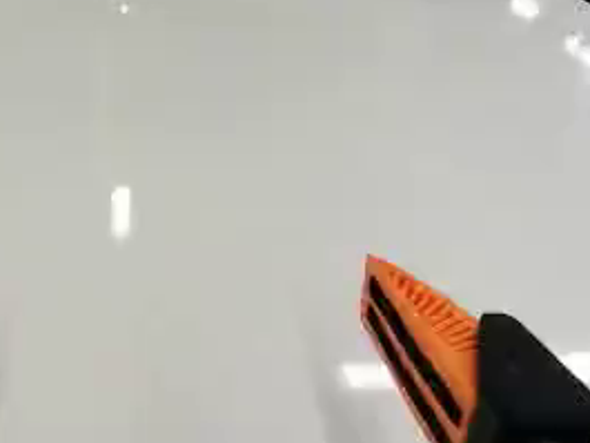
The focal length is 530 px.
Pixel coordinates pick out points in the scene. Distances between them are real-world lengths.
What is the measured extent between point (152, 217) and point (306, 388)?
0.128 m

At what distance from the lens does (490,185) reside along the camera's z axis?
398 millimetres

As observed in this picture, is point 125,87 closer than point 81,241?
No

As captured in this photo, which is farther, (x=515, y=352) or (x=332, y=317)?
(x=332, y=317)

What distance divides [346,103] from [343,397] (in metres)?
0.244

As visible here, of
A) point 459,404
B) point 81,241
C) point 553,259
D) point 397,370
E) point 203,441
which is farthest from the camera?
point 553,259

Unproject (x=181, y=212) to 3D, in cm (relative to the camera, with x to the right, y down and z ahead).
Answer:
(-6.9, -0.5, 32.4)

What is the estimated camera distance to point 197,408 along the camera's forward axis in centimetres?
24.6

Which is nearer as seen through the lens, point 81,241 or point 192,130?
point 81,241

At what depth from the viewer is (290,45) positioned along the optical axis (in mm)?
493

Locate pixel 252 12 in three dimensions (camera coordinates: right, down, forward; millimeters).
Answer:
(-41, -212, 528)

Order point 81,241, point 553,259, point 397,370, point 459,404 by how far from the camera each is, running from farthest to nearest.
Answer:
point 553,259 > point 81,241 > point 397,370 > point 459,404

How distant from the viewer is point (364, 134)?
1.354 feet

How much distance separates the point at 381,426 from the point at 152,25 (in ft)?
1.287

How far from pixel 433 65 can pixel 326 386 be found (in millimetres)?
334

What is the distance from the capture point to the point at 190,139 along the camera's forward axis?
0.373 metres

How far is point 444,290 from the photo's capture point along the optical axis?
1.067ft

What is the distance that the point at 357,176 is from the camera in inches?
14.92

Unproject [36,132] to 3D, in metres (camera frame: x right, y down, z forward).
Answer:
(-0.183, -0.063, 0.347)

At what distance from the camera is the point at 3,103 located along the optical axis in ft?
1.188

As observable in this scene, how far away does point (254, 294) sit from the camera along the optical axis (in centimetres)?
29.4

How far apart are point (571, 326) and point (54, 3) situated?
0.491 meters

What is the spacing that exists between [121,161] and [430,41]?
33.5 cm
